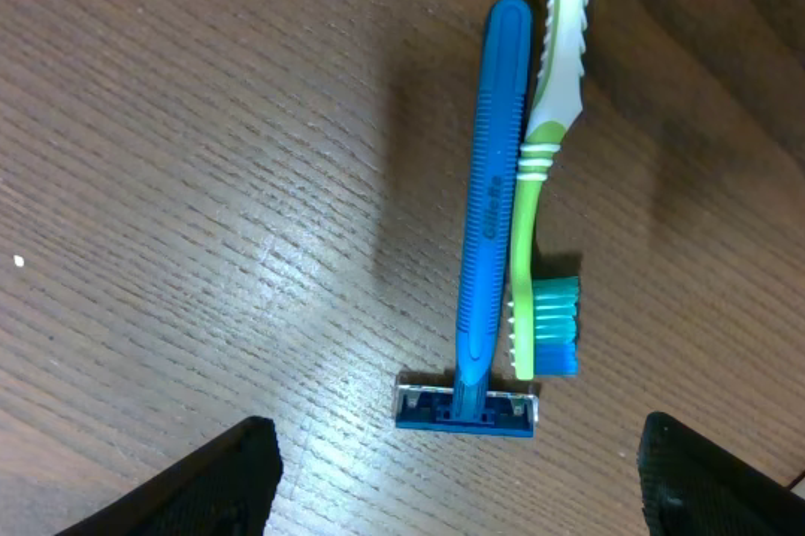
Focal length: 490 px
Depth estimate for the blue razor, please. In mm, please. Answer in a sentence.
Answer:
The camera is separated from the blue razor by 132 millimetres.
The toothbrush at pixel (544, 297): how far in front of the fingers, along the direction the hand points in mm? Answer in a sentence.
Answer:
Counting only the direction the gripper points, the toothbrush at pixel (544, 297) is ahead of the jaw tips by 39 millimetres.
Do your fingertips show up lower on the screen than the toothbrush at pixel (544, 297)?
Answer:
Yes.
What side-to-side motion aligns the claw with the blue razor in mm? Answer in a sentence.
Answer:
Laterally, the blue razor lies away from the gripper tips by 5 millimetres to the right.
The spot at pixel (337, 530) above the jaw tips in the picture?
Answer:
No.
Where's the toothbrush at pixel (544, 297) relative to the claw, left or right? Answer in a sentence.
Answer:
Measured against the claw, the toothbrush at pixel (544, 297) lies right.
